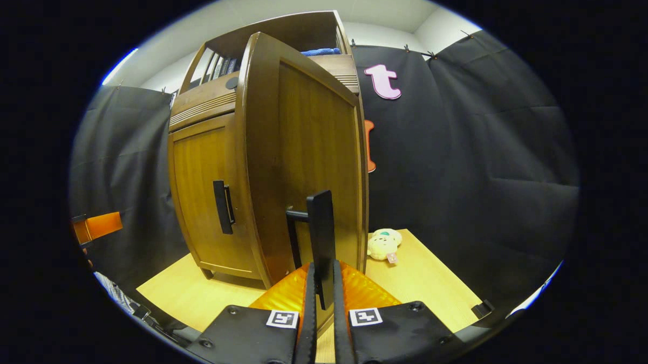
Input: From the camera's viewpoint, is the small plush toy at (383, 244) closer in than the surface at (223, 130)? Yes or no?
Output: No
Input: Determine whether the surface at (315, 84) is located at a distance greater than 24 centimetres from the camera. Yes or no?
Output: No
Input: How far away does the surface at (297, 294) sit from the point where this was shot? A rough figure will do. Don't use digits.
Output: Eight centimetres
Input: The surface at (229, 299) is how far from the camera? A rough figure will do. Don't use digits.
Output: Twenty-five centimetres
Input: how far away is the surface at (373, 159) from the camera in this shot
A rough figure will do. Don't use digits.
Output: Seventy-four centimetres
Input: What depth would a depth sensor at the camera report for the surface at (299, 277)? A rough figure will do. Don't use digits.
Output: Ten centimetres
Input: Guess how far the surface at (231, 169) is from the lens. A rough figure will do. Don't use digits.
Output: Twenty-five centimetres
